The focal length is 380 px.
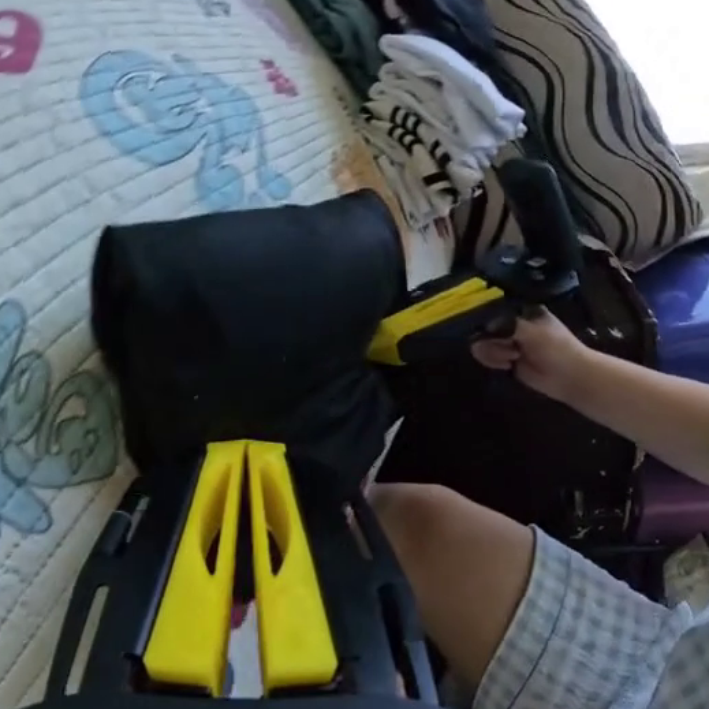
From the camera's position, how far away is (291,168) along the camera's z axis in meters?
0.353

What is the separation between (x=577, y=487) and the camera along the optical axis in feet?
2.965

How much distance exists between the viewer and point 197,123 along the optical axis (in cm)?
25.4

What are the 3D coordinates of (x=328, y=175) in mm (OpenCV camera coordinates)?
(-20, -202, 420)

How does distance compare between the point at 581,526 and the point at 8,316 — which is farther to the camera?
the point at 581,526

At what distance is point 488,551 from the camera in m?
0.397

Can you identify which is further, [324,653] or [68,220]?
[68,220]

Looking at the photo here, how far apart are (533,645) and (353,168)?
1.948 ft

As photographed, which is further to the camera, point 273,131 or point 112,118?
point 273,131

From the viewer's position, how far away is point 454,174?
0.586 metres

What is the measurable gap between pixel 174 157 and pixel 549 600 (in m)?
0.522

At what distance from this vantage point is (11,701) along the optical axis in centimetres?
6.9

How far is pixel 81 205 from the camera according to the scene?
16.1 cm

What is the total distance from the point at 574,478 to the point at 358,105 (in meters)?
0.942

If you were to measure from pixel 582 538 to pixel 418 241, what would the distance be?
35.20 inches

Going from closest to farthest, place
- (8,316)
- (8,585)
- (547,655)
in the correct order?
1. (8,585)
2. (8,316)
3. (547,655)

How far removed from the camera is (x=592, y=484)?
35.03 inches

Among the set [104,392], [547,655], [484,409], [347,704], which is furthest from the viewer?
[484,409]

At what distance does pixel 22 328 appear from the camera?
123 millimetres

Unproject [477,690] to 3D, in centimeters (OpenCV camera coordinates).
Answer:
(16.5, 35.0, 31.7)

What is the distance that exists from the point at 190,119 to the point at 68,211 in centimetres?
14.1

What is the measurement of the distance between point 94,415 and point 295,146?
33.7cm

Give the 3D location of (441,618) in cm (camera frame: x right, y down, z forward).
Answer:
(11.8, 28.8, 37.3)
